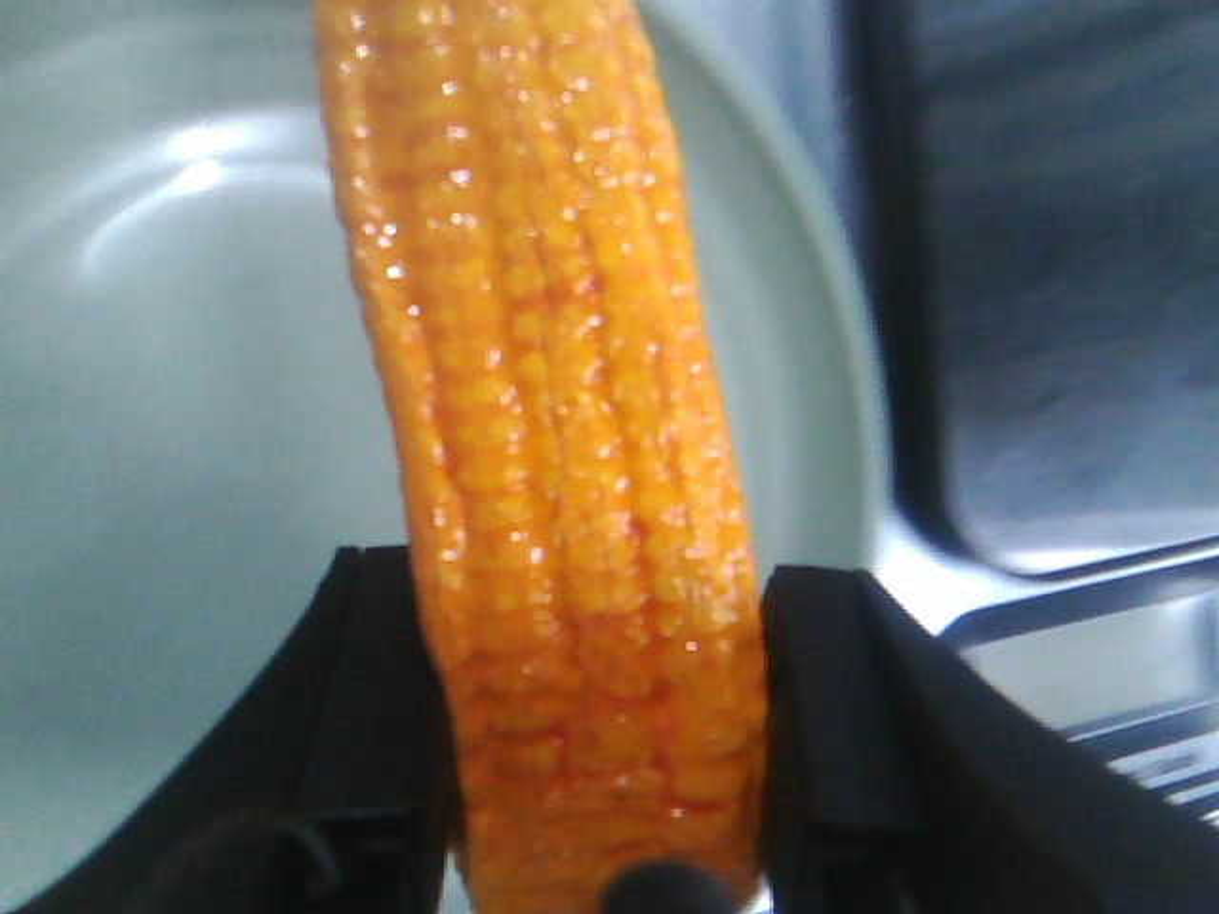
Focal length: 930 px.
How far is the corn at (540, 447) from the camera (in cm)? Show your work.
Actual size: about 3.3 cm
Endpoints: (402, 473), (722, 413)
Size in the image = sqrt((722 - 402)^2 + (473 - 413)^2) = 326 px
Distance = focal length * actual size / size in the image = 930 * 3.3 / 326 = 9.4 cm
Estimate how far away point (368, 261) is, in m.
0.092
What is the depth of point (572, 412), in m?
0.091
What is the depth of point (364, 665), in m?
0.089
